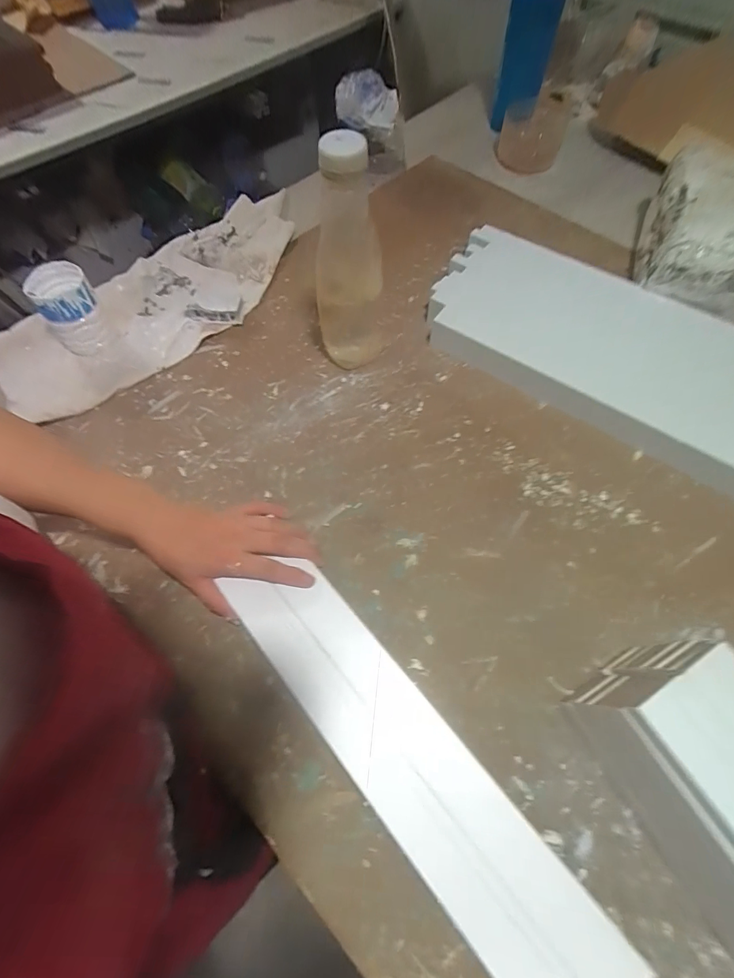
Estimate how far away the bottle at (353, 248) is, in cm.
43.0
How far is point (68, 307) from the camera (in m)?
0.472
